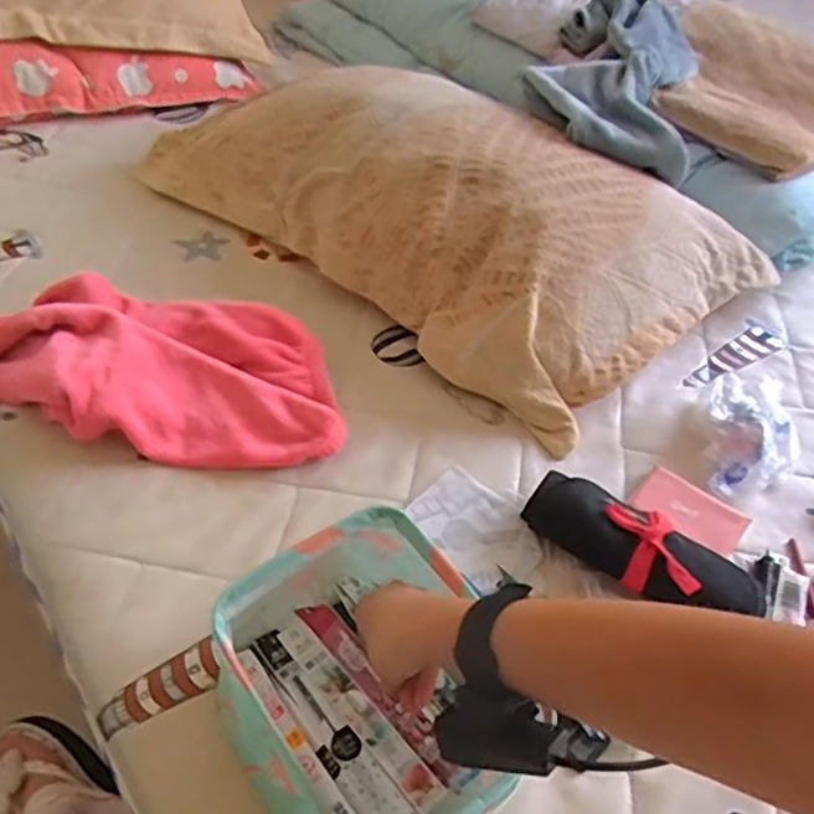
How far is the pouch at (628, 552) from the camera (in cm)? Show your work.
Endpoints: (539, 484), (763, 616)
True span ~ 23.0 cm
Span in the image = sqrt((763 - 539)**2 + (616 - 484)**2) = 260 px
Focal length ~ 730 px
Distance = focal length * true span / span in the image = 730 * 23.0 / 260 = 64.6 cm
